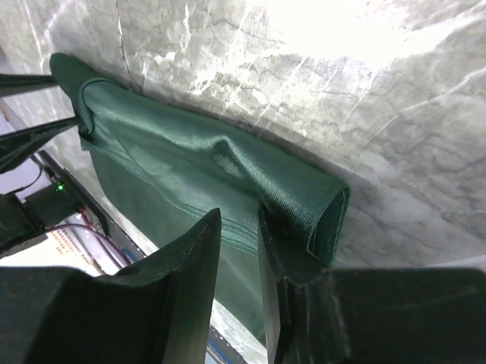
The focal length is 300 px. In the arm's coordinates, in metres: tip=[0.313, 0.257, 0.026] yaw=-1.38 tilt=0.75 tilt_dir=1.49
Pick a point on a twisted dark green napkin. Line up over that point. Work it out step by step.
Twisted dark green napkin: at (169, 163)
Spot straight below the gripper: (240, 215)
Offset right in the picture ≈ -0.054 m
Offset up in the picture ≈ 0.007 m
Picture right, in the arm's axes = (cos(yaw), sin(yaw)) = (cos(-1.38), sin(-1.38)) = (0.190, -0.982)
Picture up, in the arm's axes = (-sin(yaw), cos(yaw)) = (0.982, 0.190)
Move = offset right × picture right + offset up × picture up = -0.054 × (0.190, -0.982) + 0.007 × (0.982, 0.190) = (-0.003, 0.054) m
Target = tip + move = (0.313, 0.257) + (-0.003, 0.054) = (0.310, 0.311) m
Length of the move = √((-0.003)² + 0.054²) = 0.054 m
Already lined up (within 0.02 m)? 0.054 ≥ 0.02, so no
